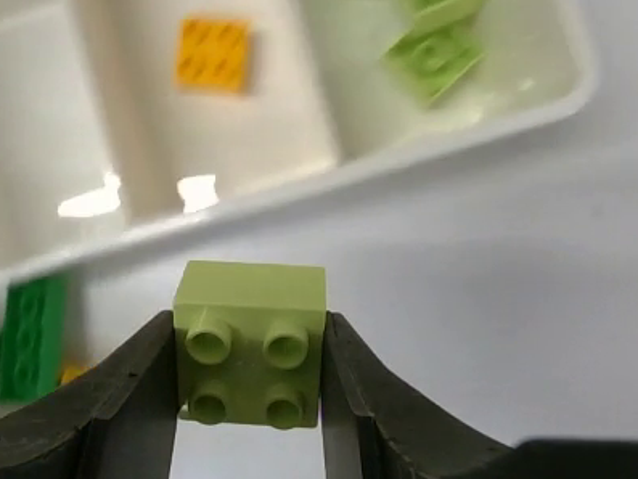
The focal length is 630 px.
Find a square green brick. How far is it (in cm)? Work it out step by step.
Position in the image: (248, 319)
Opposite edges: (243, 423), (252, 264)
Apparent size = sqrt((252 - 243)**2 + (423 - 264)**2) = 159 px
Physical size ~ 3.5 cm
Distance = focal length * physical size / apparent size = 630 * 3.5 / 159 = 13.9 cm
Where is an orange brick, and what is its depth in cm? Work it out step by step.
Position in the image: (212, 45)
Opposite edges: (211, 90), (214, 19)
Apparent size = sqrt((214 - 211)**2 + (90 - 19)**2) = 71 px
Physical size ~ 3.2 cm
Distance = focal length * physical size / apparent size = 630 * 3.2 / 71 = 28.4 cm
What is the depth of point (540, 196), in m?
0.303
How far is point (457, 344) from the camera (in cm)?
30.7
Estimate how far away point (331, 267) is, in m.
0.310
